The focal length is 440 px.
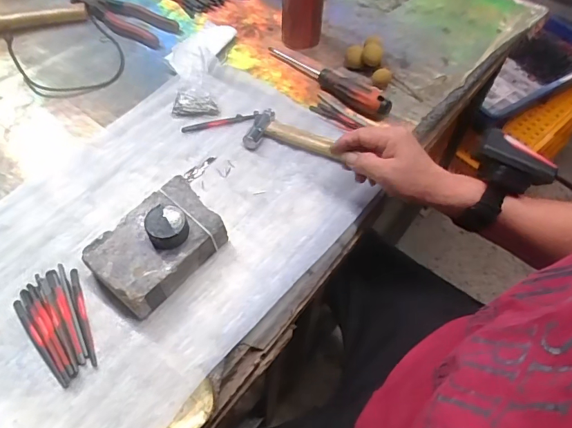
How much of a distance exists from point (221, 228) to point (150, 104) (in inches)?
9.27

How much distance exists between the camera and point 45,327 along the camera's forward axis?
0.40 m

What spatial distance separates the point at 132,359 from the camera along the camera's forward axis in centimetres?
39.1

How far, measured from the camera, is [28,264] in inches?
17.18

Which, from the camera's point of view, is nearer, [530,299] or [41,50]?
[530,299]

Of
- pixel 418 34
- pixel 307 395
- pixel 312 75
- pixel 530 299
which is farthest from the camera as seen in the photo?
pixel 307 395

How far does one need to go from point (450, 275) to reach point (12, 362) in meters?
0.93

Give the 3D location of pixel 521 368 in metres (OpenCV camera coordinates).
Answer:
(0.131, 0.086, 0.244)

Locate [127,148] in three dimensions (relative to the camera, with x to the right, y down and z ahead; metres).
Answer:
(-0.192, -0.079, 0.532)

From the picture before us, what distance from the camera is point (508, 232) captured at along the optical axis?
41.0 cm

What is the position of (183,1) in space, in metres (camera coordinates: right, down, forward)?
(-0.167, -0.345, 0.712)

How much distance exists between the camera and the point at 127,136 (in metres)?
0.54

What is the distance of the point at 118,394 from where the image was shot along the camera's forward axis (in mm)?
375

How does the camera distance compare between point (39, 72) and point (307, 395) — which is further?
point (307, 395)

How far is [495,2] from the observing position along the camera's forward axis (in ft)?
2.42

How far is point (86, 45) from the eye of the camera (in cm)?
65.4

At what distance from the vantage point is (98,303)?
42.2 centimetres

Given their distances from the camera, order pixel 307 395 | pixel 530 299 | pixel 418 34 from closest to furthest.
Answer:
pixel 530 299 → pixel 418 34 → pixel 307 395

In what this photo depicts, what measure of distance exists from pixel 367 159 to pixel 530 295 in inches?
7.67

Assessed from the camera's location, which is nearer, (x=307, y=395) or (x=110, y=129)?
(x=110, y=129)

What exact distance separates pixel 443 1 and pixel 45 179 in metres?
0.66

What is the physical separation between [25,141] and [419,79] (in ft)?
1.70

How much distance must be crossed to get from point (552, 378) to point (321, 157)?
0.35 meters
